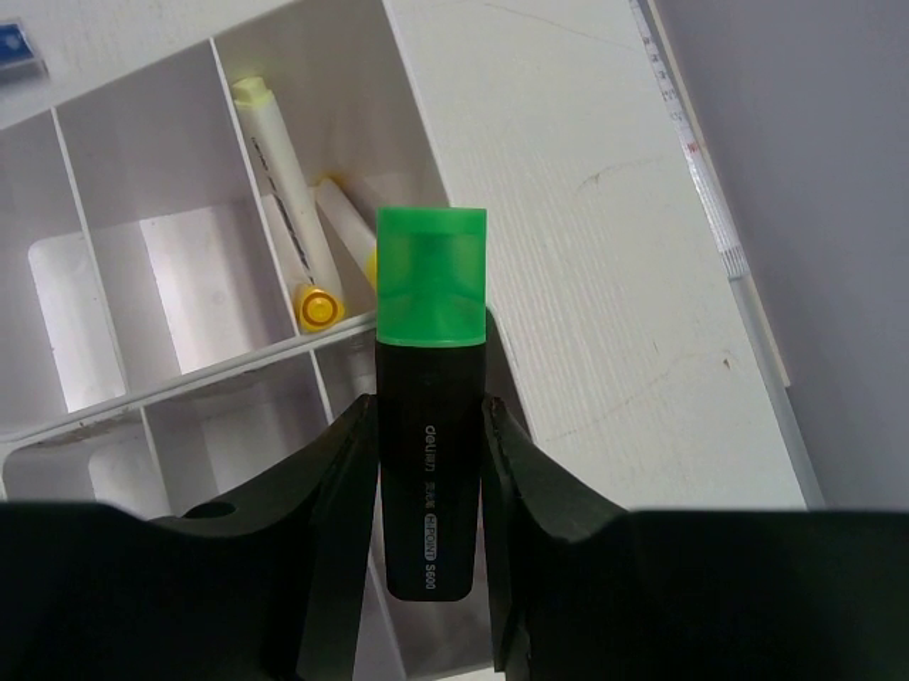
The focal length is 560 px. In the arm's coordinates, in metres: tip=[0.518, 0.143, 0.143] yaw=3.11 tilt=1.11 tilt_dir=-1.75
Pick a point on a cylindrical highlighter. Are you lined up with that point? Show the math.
Cylindrical highlighter: at (431, 334)
Going straight down, the gripper lands at: (431, 410)
Error right in the image: about -0.007 m
Error up in the image: about 0.016 m
Image right, in the arm's axes = (cos(yaw), sin(yaw)) = (cos(3.11), sin(3.11)) = (-1.000, 0.032)
Image up, in the arm's axes = (-sin(yaw), cos(yaw)) = (-0.032, -1.000)
Move = error right * image right + error up * image up = -0.007 * (-1.000, 0.032) + 0.016 * (-0.032, -1.000) = (0.006, -0.016) m
Target = tip + move = (0.518, 0.143) + (0.006, -0.016) = (0.524, 0.127) m
Length of the move = sqrt(0.006^2 + (-0.016)^2) = 0.017 m
Lined up (within 0.02 m)? 0.017 < 0.02, so yes
